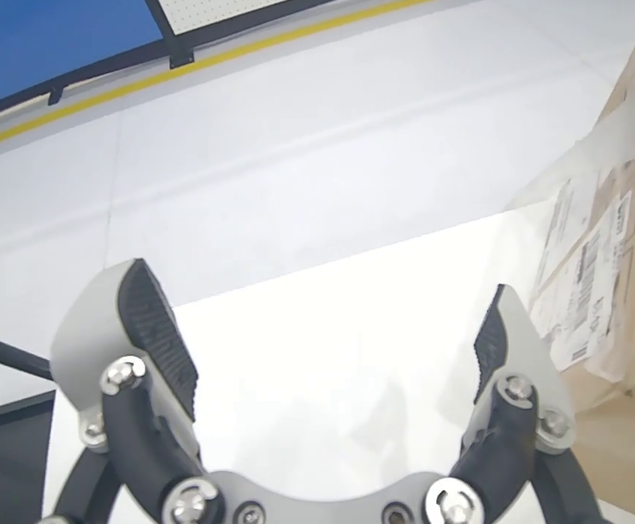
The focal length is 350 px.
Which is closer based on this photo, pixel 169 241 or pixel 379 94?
pixel 169 241

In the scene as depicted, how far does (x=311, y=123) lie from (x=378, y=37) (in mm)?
687

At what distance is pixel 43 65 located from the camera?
1.82 metres

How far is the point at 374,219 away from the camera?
1.16 metres

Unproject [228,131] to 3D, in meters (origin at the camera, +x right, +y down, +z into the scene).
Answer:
(-0.388, -0.571, 1.546)

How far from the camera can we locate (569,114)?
1272 mm

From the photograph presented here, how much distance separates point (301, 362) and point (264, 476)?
8.3 centimetres

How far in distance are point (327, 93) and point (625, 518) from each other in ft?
5.46

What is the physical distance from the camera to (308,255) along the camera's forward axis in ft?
3.71

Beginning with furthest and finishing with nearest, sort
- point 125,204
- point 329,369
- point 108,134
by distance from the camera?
1. point 108,134
2. point 125,204
3. point 329,369

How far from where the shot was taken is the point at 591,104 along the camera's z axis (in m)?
1.28

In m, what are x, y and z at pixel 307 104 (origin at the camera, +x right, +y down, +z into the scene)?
(-0.045, -0.691, 1.554)

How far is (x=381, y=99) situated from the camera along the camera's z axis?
148.7 cm

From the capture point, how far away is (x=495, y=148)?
1243 mm

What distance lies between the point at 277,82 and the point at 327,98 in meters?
0.30

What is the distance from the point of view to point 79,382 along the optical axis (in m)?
0.08

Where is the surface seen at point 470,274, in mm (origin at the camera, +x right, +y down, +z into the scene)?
(127, 10, 289)

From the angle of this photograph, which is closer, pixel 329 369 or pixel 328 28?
pixel 329 369

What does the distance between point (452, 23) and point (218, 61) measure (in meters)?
1.21

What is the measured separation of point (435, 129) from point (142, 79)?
1.60 m

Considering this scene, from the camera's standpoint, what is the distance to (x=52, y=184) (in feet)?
5.14

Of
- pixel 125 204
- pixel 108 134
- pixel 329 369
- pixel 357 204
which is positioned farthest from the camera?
pixel 108 134
